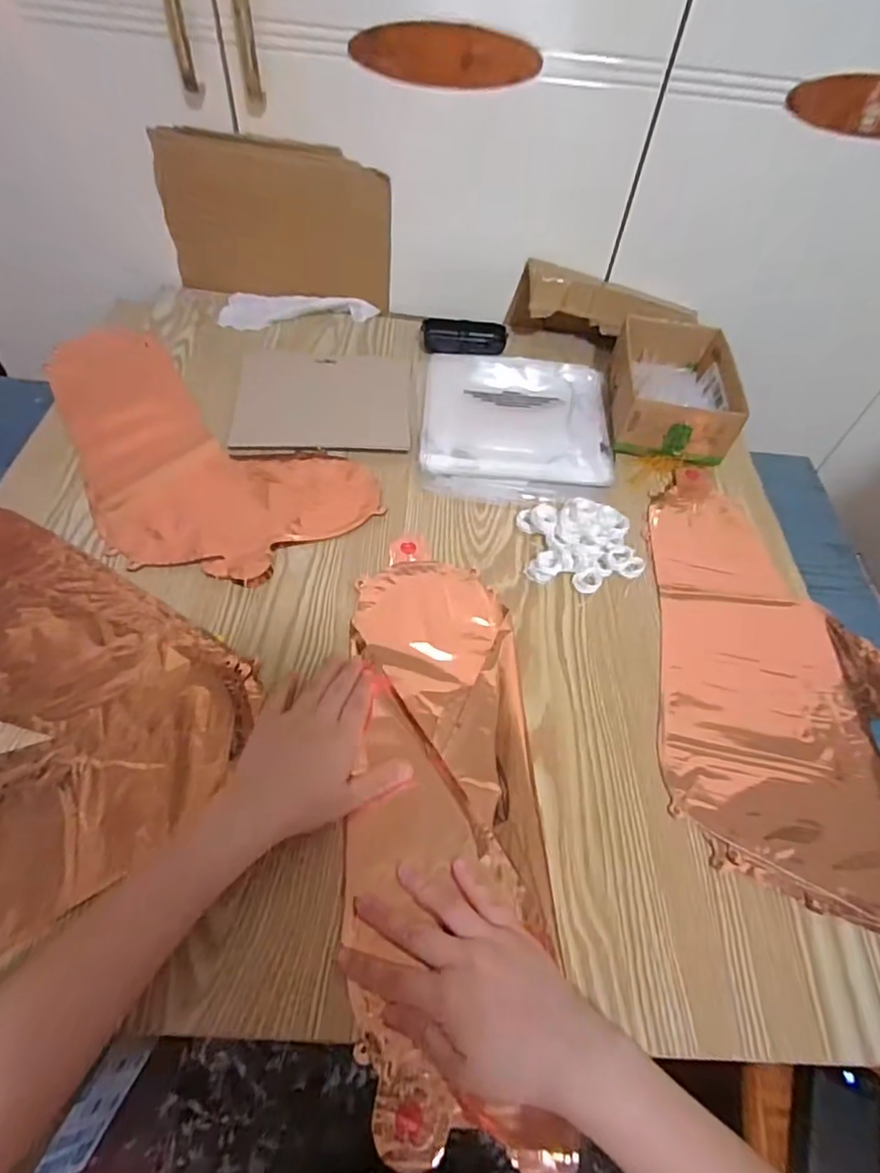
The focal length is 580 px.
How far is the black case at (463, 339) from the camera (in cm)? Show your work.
Opposite edges: (421, 335), (507, 338)
Real size ≈ 11.2 cm
Size in the image = √((507 - 421)² + (338 - 335)²) = 86 px
Distance = focal length · real size / size in the image = 580 · 11.2 / 86 = 75.5 cm
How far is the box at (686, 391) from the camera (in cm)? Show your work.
Opposite edges: (677, 322), (677, 459)
Real size ≈ 16.6 cm
Size in the image = 459 - 322 = 137 px
Distance = focal length · real size / size in the image = 580 · 16.6 / 137 = 70.3 cm
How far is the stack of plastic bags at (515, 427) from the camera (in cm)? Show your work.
Opposite edges: (419, 432), (609, 433)
Real size ≈ 21.8 cm
Size in the image = √((609 - 419)² + (433 - 432)²) = 190 px
Distance = focal length · real size / size in the image = 580 · 21.8 / 190 = 66.5 cm
